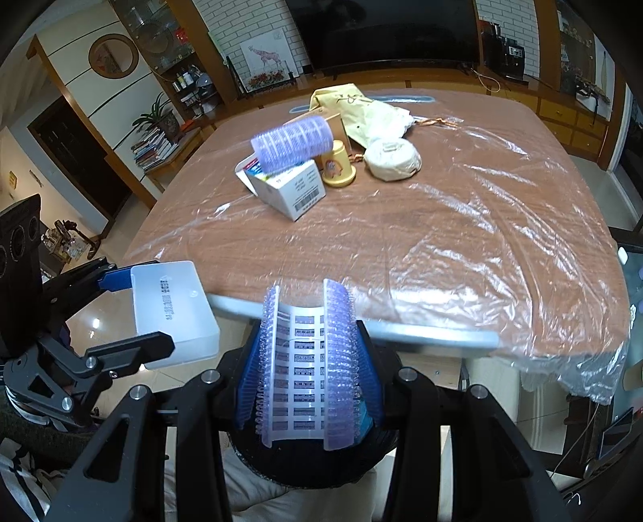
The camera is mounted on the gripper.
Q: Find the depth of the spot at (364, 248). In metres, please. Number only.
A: 0.21
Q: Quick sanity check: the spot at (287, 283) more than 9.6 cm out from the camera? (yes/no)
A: yes
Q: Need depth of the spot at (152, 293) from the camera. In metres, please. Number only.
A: 0.14
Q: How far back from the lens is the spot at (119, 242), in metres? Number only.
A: 2.18
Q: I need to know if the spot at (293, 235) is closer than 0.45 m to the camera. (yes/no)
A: yes
